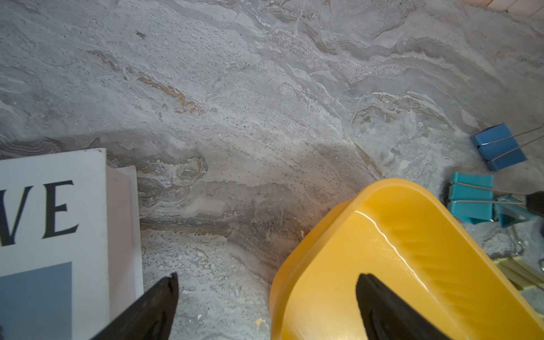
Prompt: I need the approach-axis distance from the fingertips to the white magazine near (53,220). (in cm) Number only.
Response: 2.8

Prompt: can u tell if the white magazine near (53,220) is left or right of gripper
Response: left

